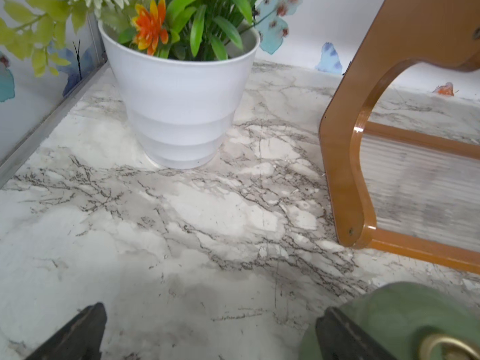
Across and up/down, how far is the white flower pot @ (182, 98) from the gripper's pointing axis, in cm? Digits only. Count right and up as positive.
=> [-2.0, 6.7]
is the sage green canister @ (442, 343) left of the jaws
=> Nope
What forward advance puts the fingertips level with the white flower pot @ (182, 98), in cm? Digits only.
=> 11.6
